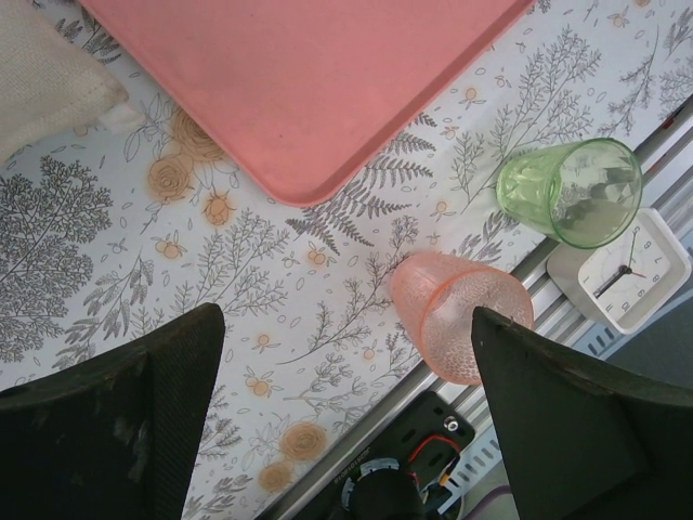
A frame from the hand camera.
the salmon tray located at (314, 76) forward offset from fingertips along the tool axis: 20.7 centimetres
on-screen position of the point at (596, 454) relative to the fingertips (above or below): below
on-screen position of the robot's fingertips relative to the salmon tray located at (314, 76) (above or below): below
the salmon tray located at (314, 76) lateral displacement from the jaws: 2.3 centimetres to the left
